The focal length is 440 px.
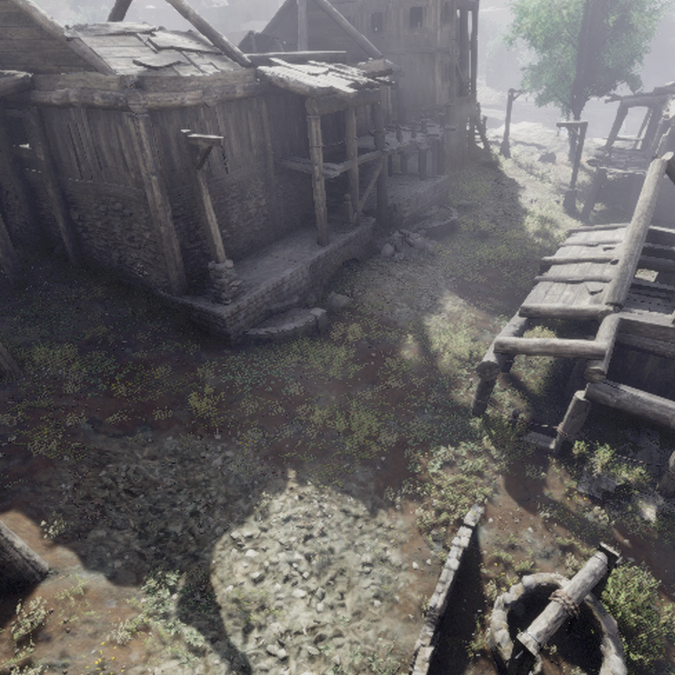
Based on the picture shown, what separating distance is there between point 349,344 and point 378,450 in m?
4.25

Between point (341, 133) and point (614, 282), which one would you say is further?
point (341, 133)

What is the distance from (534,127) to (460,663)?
4851 centimetres

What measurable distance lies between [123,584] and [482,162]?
1250 inches

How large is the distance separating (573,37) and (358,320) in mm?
29519

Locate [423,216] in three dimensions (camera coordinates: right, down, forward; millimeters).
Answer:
(4270, -5966, 21474)

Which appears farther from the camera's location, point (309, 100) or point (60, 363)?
point (309, 100)

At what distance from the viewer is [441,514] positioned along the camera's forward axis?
31.5 feet

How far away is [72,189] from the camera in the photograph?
15.0 m

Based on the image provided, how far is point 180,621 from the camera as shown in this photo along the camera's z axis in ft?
24.4

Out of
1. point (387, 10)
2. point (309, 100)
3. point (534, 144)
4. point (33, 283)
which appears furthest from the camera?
point (534, 144)

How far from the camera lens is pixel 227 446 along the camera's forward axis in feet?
35.7

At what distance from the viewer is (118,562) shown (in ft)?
26.5

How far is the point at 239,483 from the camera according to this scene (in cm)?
1009

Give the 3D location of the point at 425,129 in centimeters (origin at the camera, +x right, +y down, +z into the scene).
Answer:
(456, -1059, 2220)

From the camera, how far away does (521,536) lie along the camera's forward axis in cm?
908

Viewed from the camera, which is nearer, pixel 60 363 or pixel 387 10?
pixel 60 363

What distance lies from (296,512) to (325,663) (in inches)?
113

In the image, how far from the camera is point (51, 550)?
7655 mm

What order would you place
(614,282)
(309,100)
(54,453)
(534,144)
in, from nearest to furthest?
(54,453), (614,282), (309,100), (534,144)

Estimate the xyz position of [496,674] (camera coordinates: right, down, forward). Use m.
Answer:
(2.62, 5.52, 7.10)

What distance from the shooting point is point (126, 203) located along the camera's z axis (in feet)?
45.4

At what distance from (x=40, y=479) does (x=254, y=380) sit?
537 cm
